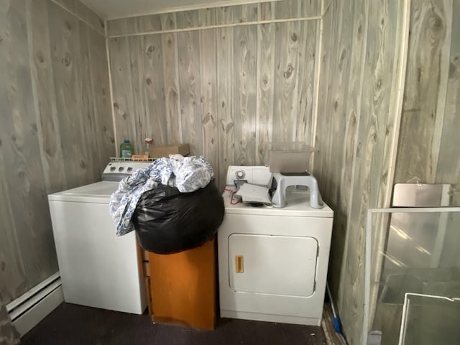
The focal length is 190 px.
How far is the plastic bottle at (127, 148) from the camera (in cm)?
193.6
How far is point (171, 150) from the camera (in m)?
1.777
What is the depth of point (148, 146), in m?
1.963
